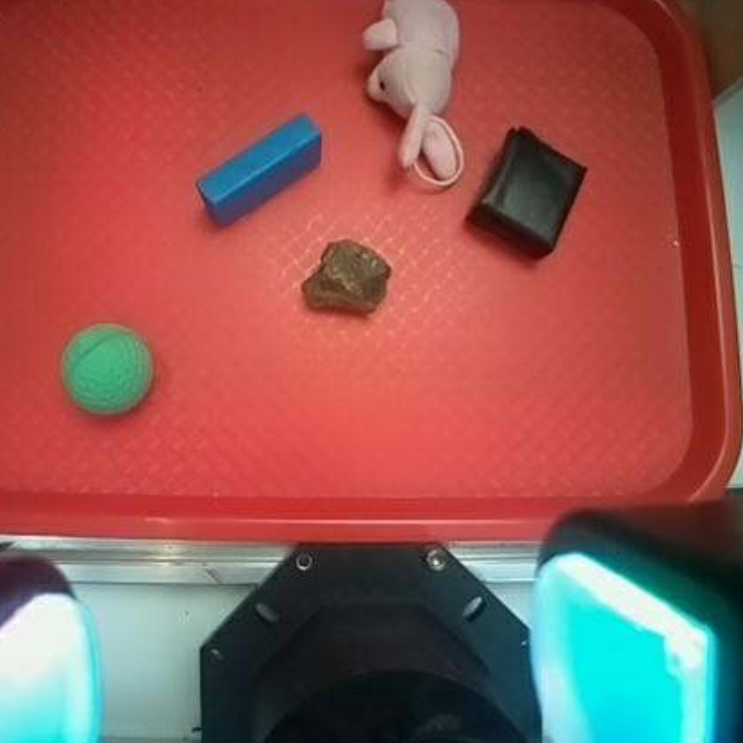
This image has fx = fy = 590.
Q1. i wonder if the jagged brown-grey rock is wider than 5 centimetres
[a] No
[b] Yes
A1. [a]

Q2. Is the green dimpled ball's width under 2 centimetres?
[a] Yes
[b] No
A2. [b]

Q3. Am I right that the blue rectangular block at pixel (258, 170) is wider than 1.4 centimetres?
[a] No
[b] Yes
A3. [b]

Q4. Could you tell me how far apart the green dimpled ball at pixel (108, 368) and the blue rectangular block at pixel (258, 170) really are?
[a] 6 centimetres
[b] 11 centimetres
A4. [b]

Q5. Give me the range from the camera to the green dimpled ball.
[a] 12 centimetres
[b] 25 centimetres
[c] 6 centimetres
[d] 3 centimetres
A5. [b]

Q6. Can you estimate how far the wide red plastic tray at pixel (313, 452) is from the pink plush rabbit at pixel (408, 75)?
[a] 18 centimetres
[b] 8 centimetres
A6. [a]

